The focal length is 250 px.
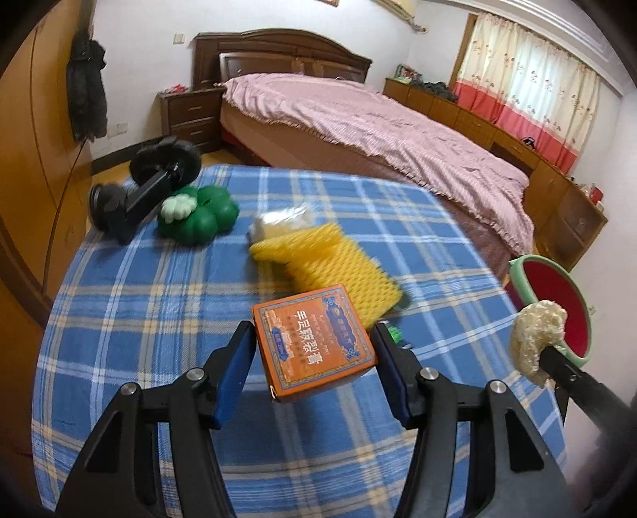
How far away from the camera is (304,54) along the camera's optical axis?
5.613 ft

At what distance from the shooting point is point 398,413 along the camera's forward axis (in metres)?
0.070

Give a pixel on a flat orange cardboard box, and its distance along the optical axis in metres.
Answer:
(312, 344), 0.100 metres

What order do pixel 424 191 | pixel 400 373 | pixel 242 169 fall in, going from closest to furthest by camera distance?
pixel 400 373, pixel 242 169, pixel 424 191

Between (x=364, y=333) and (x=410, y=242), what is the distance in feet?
0.769

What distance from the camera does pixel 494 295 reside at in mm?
264

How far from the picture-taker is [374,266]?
223 mm

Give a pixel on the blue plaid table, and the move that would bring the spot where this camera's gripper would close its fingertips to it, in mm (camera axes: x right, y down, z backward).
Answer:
(159, 299), offset (-140, -3, -54)

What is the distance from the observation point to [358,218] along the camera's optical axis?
0.320 meters

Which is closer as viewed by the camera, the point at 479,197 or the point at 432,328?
the point at 432,328

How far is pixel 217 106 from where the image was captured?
4.510ft

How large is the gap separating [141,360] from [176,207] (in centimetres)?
14.7

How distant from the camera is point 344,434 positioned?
0.140 m

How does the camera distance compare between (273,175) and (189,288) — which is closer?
(189,288)

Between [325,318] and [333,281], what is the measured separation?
3.04 inches

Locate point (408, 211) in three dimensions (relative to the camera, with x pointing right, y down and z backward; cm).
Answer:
(14.6, -8.2, -36.1)

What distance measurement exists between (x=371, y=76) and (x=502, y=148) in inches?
73.92

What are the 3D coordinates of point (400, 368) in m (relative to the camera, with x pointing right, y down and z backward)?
(0.032, 0.039, -0.082)

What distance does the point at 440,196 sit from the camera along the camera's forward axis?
697 millimetres
